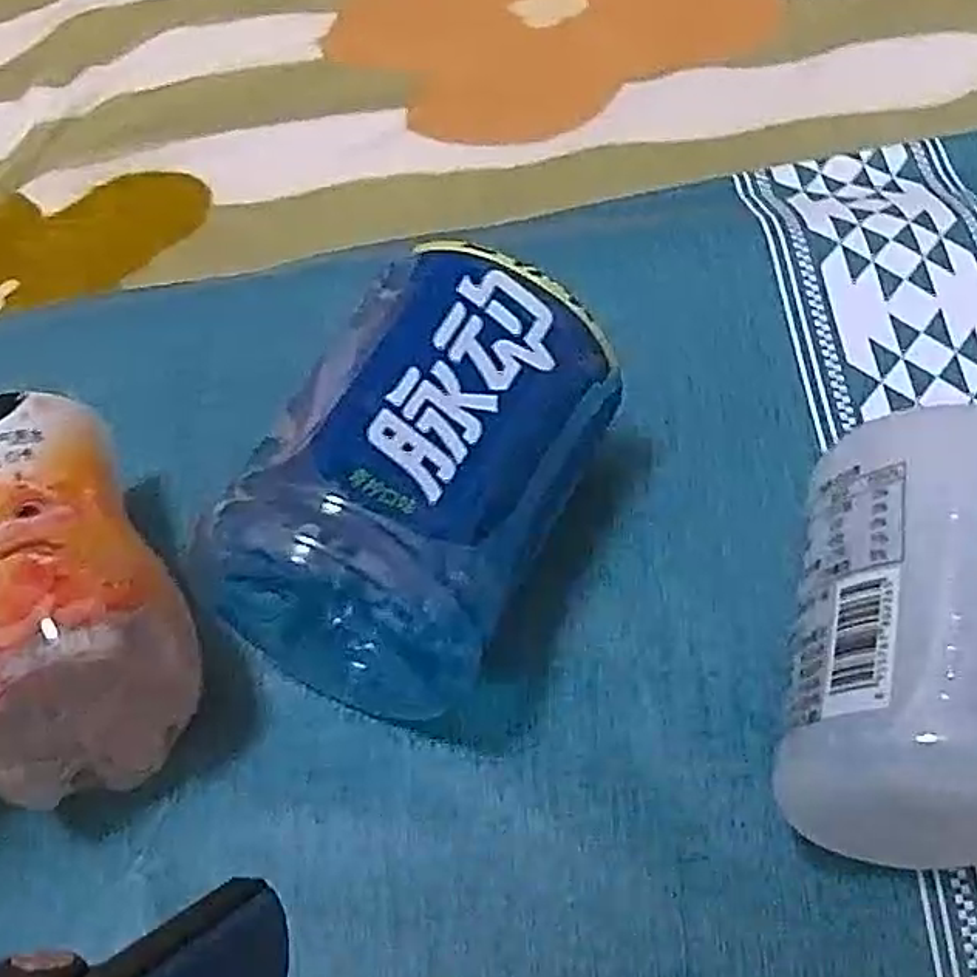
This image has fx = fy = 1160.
Q: Numbering the items starting from the image's right edge, which gets number 1, the blue cup near (x=418, y=501) or the white cup near (x=940, y=642)?
A: the white cup
Q: Always grabbing the leftmost remaining item in view, which of the white cup near (x=940, y=642) or the blue cup near (x=418, y=501) gets picked second?
A: the white cup
